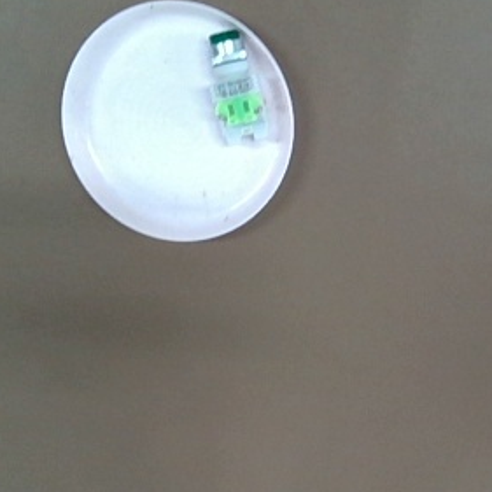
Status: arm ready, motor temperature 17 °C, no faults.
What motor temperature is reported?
17 °C
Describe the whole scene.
A round white plate sits near the top left of a plain brownish-grey surface. On the right side of the plate is a small clear or whitish part with bright green and dark green sections. The rest of the surface is empty.
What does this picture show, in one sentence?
The picture shows a small green and whitish part lying on a round white dish on a brownish-grey surface.
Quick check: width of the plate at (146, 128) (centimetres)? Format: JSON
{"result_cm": 18.4}
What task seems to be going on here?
Possibly picking or placing a small part
